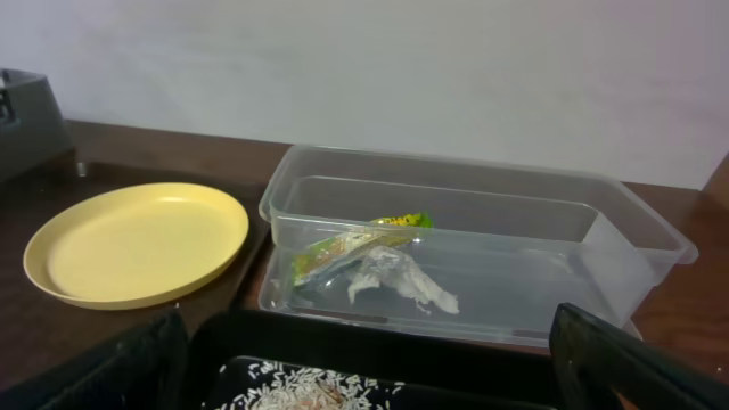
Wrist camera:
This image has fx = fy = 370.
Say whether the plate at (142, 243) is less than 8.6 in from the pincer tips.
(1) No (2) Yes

1

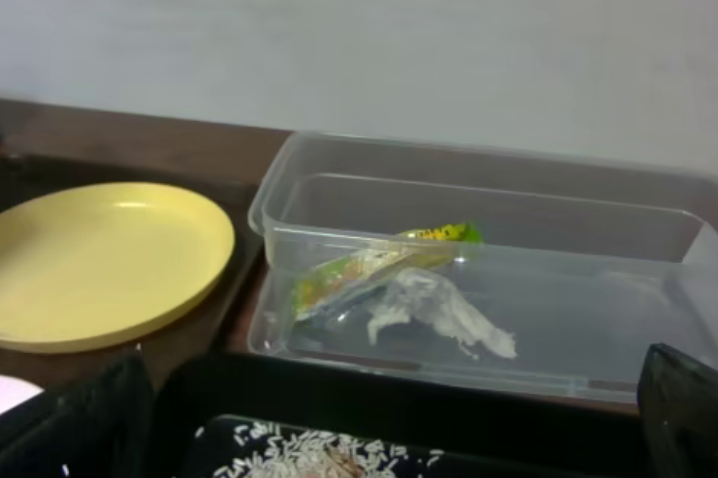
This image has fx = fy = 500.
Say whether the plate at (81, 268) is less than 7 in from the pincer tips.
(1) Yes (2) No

2

